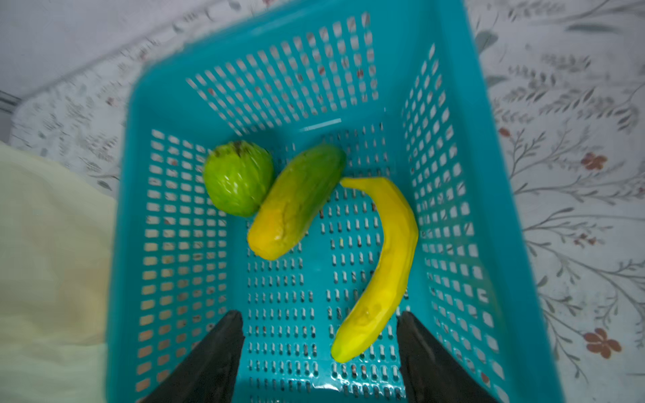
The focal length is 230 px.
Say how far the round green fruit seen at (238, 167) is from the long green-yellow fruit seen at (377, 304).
About 15.8 cm.
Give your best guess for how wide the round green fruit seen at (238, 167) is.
About 6.1 cm.
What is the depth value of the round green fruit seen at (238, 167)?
About 19.7 cm.
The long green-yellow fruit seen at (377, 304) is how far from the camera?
About 17.9 cm.
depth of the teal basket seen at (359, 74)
About 20.2 cm.
